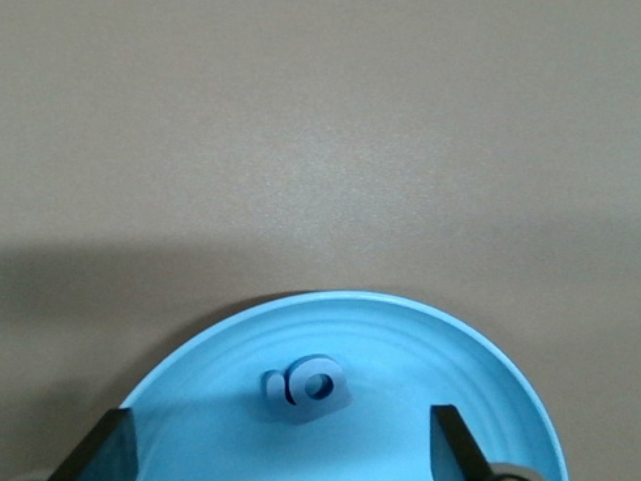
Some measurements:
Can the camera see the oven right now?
No.
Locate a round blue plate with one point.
(482, 372)
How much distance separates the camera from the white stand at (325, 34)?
No white stand in this image.
